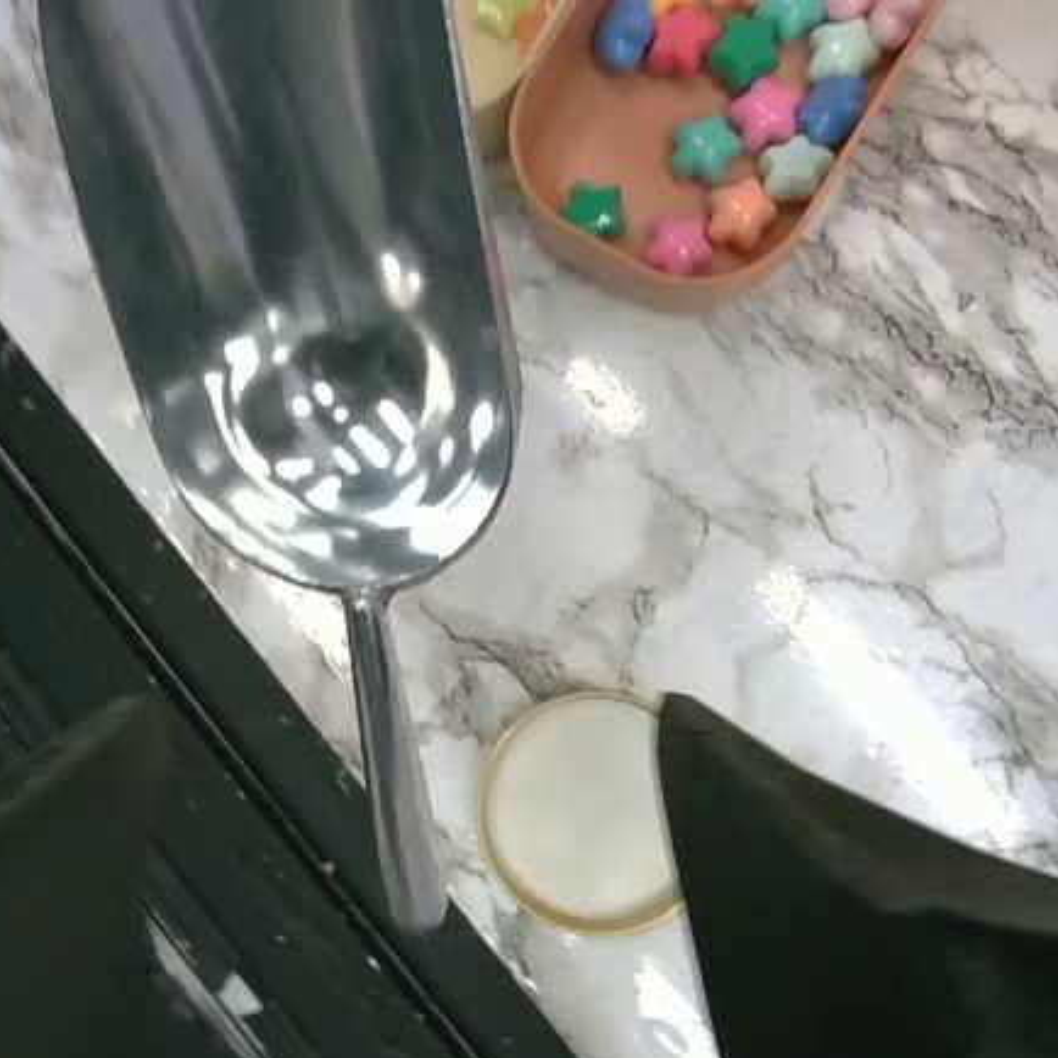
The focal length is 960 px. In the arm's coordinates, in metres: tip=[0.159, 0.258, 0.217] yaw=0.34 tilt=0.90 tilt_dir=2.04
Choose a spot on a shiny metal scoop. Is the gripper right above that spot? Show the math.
Shiny metal scoop: pixel (269, 152)
Going straight down, the gripper lands at: (517, 656)
Gap right in the picture ~ -0.012 m
Gap up in the picture ~ 0.076 m
Picture right, in the arm's axes = (cos(yaw), sin(yaw)) = (cos(0.34), sin(0.34)) = (0.943, 0.333)
Picture up, in the arm's axes = (-sin(yaw), cos(yaw)) = (-0.333, 0.943)
Move = gap right * picture right + gap up * picture up = -0.012 * (0.943, 0.333) + 0.076 * (-0.333, 0.943) = (-0.037, 0.068) m
Goal = tip + move = (0.159, 0.258) + (-0.037, 0.068) = (0.122, 0.326) m
Length of the move = sqrt((-0.037)**2 + 0.068**2) = 0.077 m
Lined up (within 0.02 m)? 0.077 >= 0.02, so no
